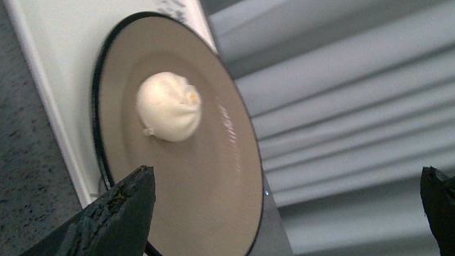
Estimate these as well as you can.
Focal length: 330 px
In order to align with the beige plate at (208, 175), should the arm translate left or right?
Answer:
left
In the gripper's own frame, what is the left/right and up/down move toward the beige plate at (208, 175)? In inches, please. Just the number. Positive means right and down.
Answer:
-2.1, 5.9
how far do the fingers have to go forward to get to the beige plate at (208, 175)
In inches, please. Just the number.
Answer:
6.5
